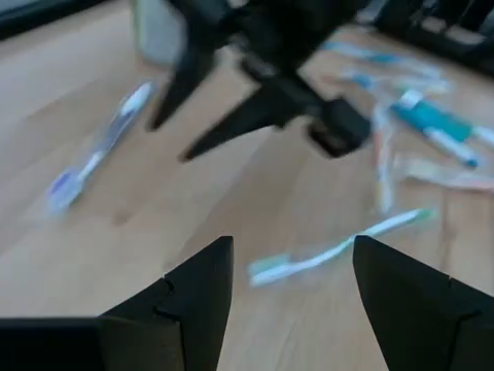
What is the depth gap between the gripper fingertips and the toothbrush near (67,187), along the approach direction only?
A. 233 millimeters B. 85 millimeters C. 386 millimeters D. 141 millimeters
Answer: D
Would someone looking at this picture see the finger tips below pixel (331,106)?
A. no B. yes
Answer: B
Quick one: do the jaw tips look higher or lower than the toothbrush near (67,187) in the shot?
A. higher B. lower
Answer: B
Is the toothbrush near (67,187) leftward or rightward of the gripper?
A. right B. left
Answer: B
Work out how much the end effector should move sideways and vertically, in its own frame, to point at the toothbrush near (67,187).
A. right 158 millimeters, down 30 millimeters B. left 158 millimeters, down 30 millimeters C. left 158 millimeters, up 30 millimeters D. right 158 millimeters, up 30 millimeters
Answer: B
